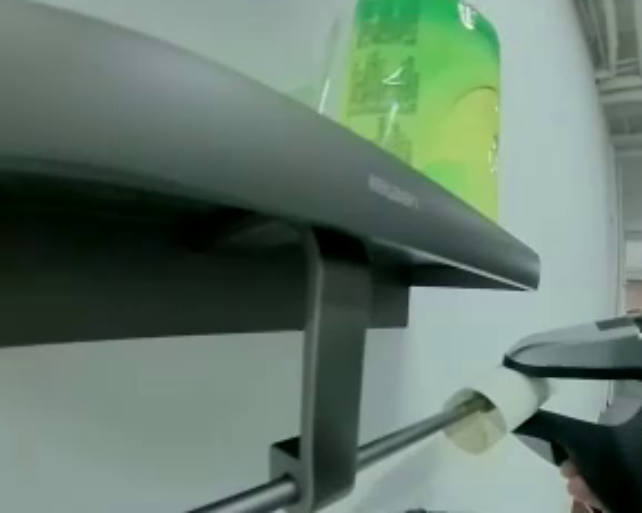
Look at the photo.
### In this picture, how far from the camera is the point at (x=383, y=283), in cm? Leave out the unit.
21.7

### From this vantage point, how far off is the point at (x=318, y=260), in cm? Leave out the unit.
8.0

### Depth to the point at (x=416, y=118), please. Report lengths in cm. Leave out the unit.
12.2

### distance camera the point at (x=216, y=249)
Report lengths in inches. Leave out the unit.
5.8

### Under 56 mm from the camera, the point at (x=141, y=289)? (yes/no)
No

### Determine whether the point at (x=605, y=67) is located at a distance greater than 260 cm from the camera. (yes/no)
No

